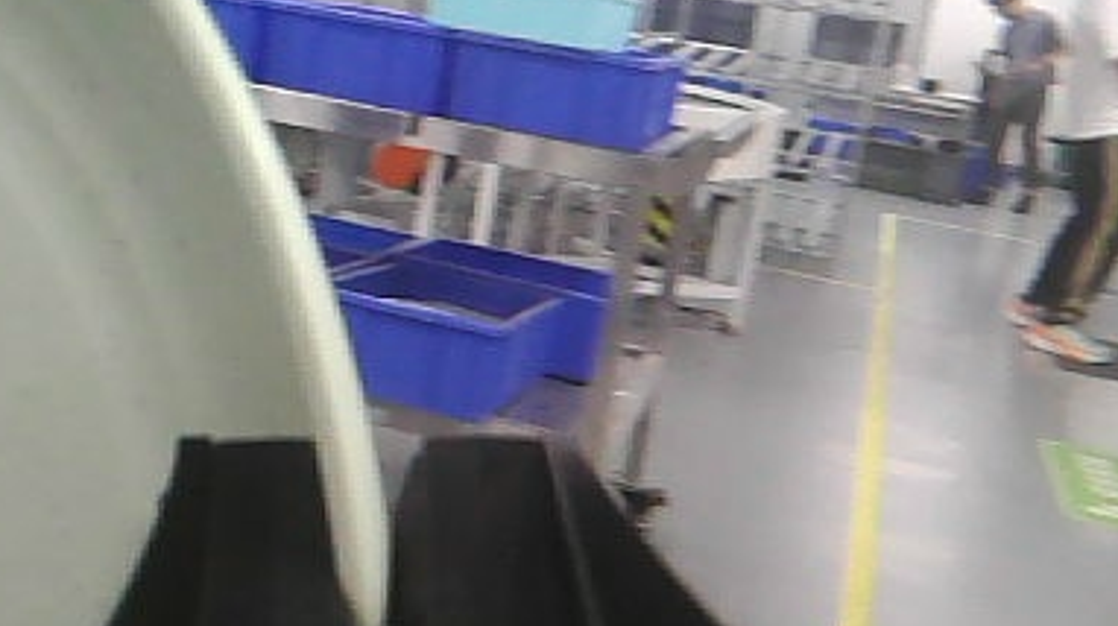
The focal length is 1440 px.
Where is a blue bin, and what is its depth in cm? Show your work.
Location: (592, 97)
Edges: (557, 135), (567, 48)
Span in the image = sqrt((567 - 557)**2 + (135 - 48)**2) = 88 px
Actual span ~ 13.5 cm
Distance from the camera = focal length * actual span / span in the image = 1440 * 13.5 / 88 = 220.9 cm
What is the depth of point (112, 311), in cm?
14.6
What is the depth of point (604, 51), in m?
2.277
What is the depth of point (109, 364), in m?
0.145
